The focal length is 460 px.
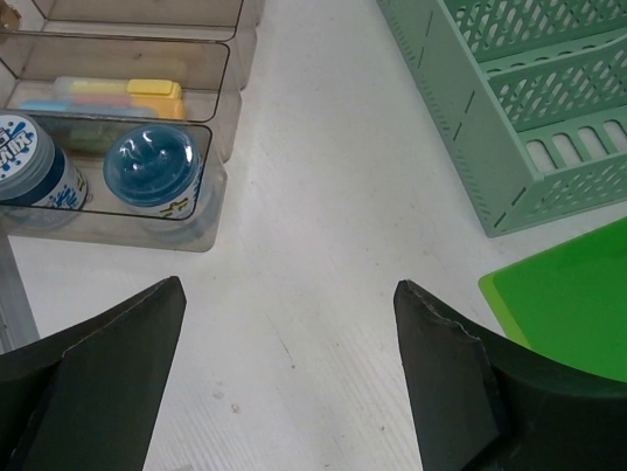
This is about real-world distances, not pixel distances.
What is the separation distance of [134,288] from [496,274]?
274mm

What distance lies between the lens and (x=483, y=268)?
345 millimetres

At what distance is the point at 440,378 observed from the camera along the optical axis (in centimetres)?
10.1

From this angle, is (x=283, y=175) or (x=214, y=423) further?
(x=283, y=175)

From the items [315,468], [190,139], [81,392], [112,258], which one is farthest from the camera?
[112,258]

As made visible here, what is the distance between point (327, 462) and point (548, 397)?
0.885 ft

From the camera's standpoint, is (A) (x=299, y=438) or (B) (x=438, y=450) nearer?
(B) (x=438, y=450)

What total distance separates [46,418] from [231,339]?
0.262 m

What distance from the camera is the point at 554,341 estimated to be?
322 mm

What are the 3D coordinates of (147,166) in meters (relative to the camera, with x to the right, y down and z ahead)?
(-0.111, -0.046, 0.305)

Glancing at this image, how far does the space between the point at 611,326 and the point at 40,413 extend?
1.189 ft

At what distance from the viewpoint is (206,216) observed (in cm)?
33.4

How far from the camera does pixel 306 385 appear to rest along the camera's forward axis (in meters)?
0.315

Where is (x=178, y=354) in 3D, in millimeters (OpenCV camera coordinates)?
(-97, 86, 326)

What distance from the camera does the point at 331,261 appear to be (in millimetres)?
351

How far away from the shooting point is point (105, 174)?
1.002ft

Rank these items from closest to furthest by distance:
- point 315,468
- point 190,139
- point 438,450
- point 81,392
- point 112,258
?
point 81,392
point 438,450
point 315,468
point 190,139
point 112,258

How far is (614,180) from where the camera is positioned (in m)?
0.321

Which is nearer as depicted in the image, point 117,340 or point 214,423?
point 117,340

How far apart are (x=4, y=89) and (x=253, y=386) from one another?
0.356m

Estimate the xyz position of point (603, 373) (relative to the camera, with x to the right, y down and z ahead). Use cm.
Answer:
(19.8, 9.4, 31.2)

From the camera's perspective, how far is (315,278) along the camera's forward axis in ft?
1.134
